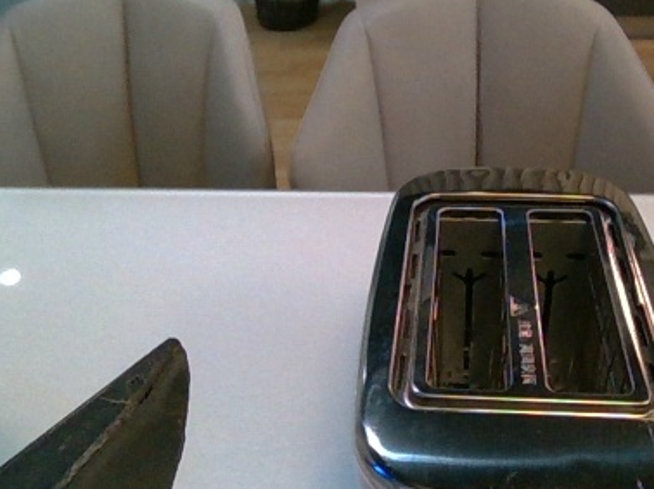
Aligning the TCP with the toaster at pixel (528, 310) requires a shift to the right.
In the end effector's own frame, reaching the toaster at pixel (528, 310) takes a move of 47 mm to the right, 138 mm down and 191 mm forward.
